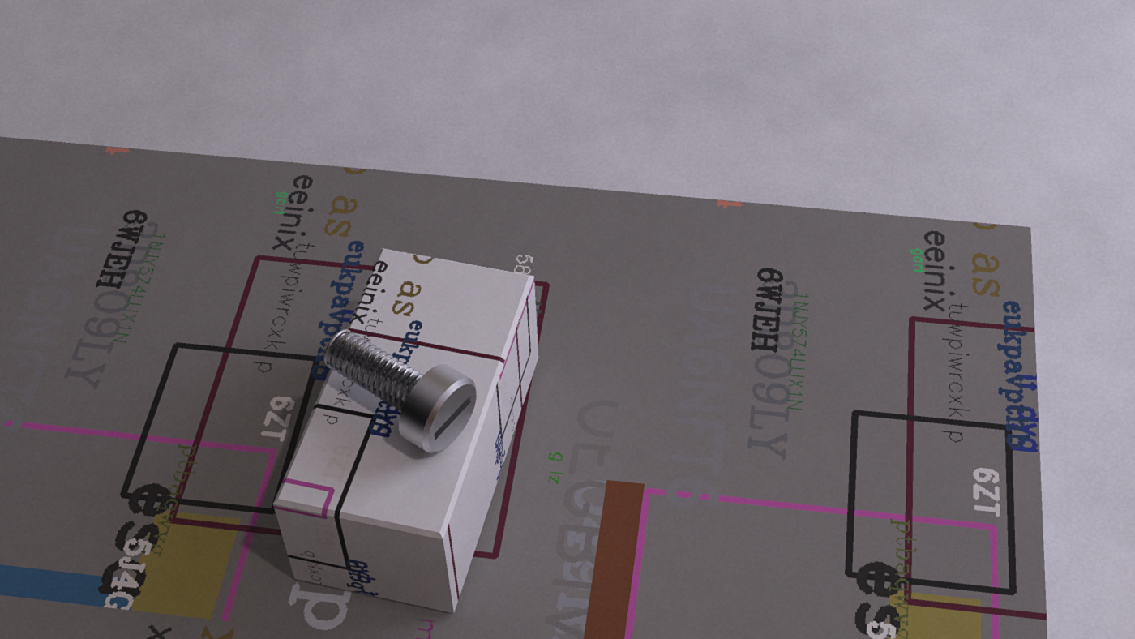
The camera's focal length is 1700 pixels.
more remote of point (537, 160) and the box near (384, 483) = point (537, 160)
point (253, 436) camera depth = 34.5 cm
larger camera distance the bolt near (407, 390) or point (815, 211) = point (815, 211)
depth at point (239, 430) = 34.6 cm
point (167, 208) depth from viewpoint = 38.4 cm
closest between point (397, 24) and point (212, 557) = point (212, 557)
